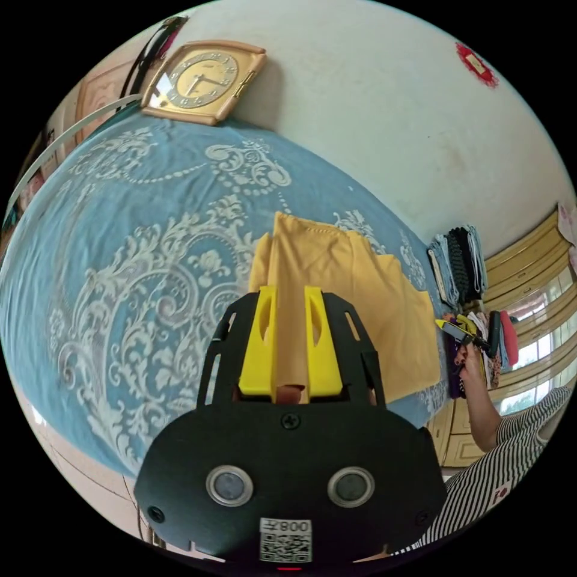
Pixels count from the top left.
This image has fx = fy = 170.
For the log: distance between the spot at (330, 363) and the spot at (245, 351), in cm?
Roughly 4.0 cm.
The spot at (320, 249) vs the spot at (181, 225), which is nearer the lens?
The spot at (181, 225).
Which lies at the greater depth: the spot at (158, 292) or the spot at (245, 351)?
The spot at (158, 292).
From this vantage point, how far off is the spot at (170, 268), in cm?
Roughly 20.4 cm.
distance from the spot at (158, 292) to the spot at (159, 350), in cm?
Roughly 7.6 cm.
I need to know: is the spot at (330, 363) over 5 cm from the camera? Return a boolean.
True
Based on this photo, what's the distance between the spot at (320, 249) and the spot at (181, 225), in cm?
Roughly 27.2 cm.
